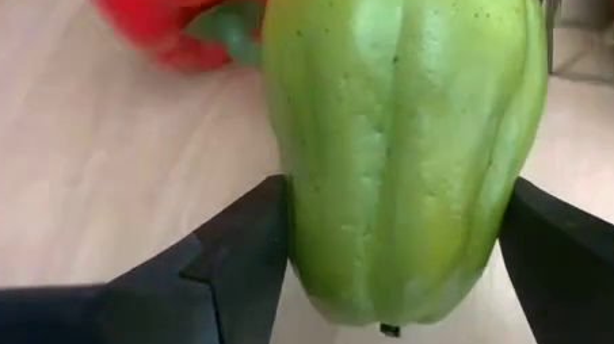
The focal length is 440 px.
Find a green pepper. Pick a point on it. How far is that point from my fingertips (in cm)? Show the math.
Where the fingertips would meet: at (397, 197), depth ≈ 10.9 cm
Green pepper: at (401, 109), depth ≈ 8.5 cm
Ahead = object depth − fingertip depth = 8.5 − 10.9 = -2.4 cm
Right of the fingertips ≈ -0.2 cm
Down from the fingertips ≈ -2.1 cm
Distance = √(ahead² + right² + down²) = √((-2.4)² + (-0.2)² + (-2.1)²) = 3.2 cm
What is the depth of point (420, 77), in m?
0.084
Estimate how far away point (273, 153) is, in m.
0.164
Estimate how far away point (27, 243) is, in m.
0.151
